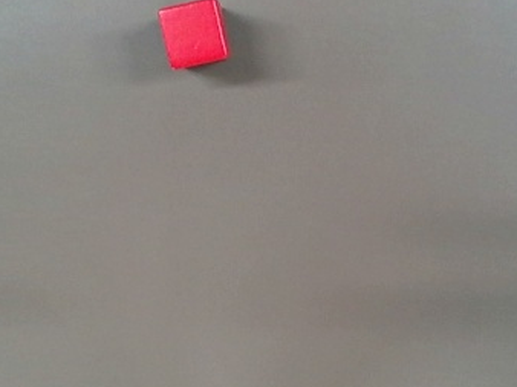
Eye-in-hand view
**Point to the red block, then give the depth in centimeters.**
(193,32), 51.0 centimeters

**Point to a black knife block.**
Not in the image.

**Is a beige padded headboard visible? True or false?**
False.

